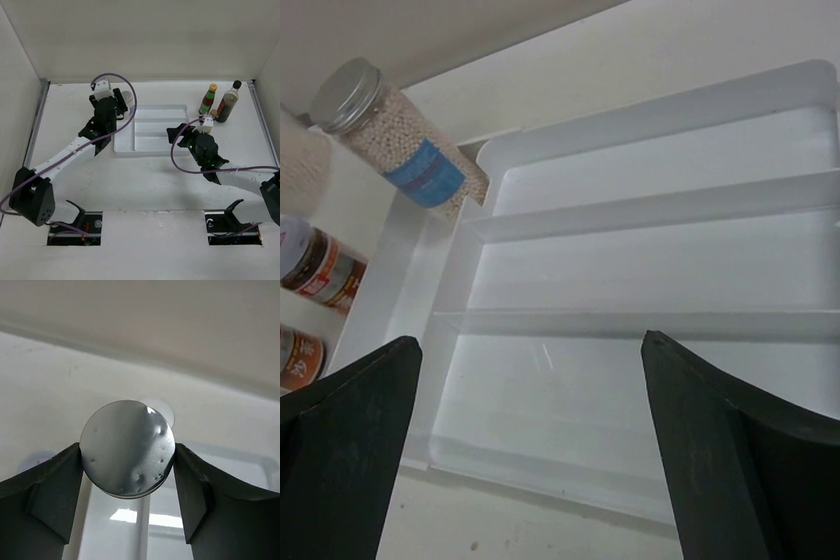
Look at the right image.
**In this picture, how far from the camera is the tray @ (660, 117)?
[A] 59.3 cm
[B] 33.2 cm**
B

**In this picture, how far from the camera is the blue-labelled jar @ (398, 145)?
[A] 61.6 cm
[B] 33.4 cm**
B

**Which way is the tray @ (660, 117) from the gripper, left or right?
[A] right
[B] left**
A

